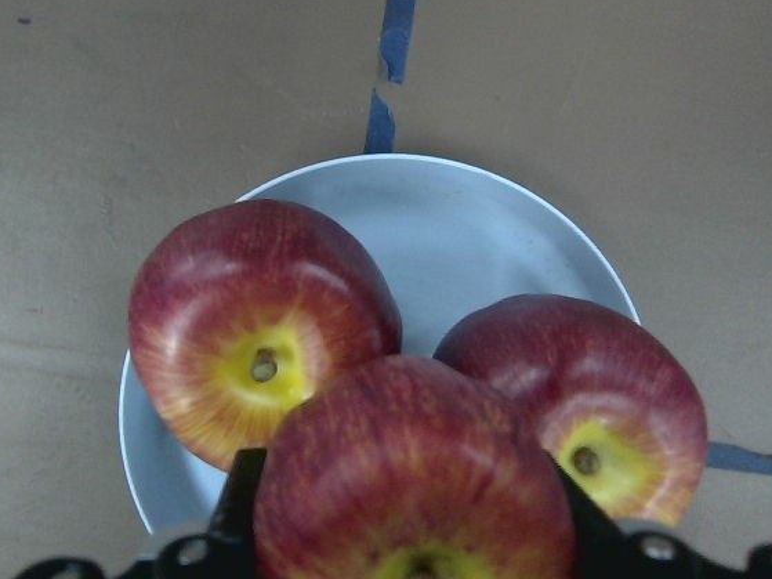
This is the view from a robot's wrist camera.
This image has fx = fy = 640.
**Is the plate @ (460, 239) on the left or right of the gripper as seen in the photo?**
right

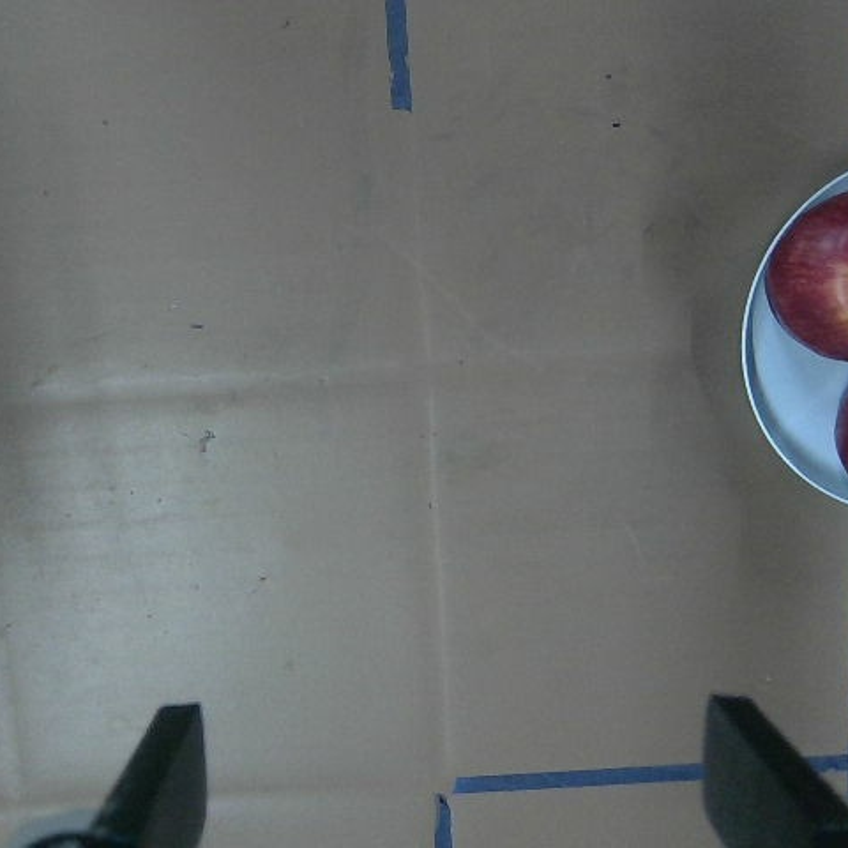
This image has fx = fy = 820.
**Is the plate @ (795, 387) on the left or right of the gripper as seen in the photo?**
right

